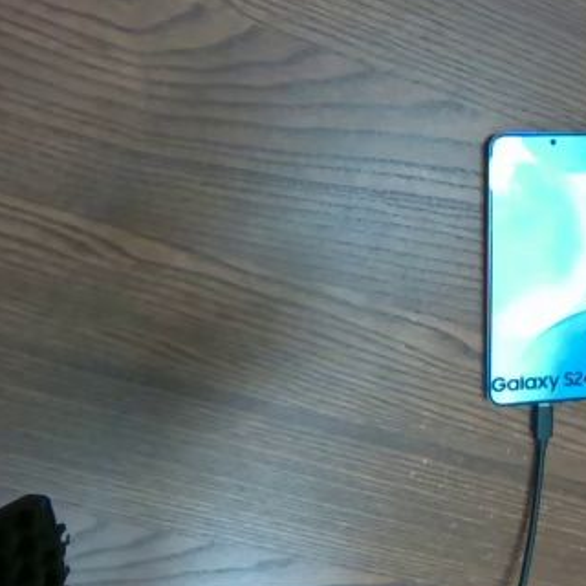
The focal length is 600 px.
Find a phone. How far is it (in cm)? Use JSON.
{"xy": [552, 167], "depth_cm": 33.5}
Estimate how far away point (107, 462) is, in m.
0.333
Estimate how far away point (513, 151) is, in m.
0.330
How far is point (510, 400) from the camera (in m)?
0.355
